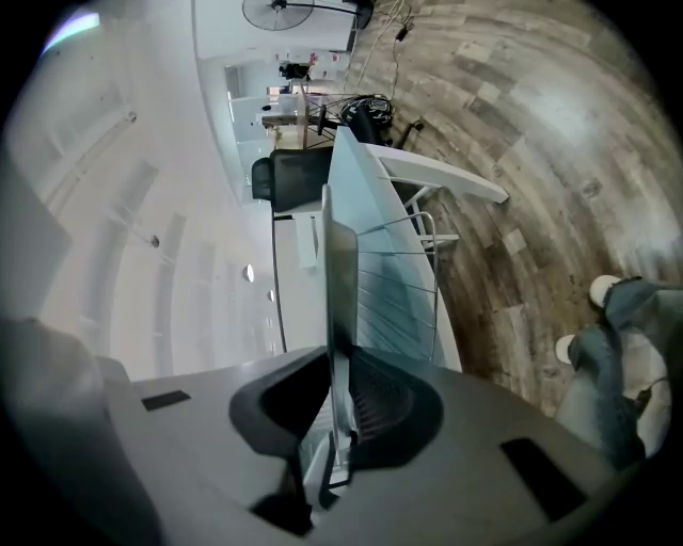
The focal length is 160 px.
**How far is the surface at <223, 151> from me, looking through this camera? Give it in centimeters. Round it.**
234 cm

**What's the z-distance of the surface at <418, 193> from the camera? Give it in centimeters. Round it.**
92 cm

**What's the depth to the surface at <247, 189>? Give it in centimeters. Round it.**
378 cm

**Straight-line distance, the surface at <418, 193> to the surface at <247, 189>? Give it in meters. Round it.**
4.58 m

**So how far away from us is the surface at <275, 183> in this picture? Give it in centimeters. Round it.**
109 cm

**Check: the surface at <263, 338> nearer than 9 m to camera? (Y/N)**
Y

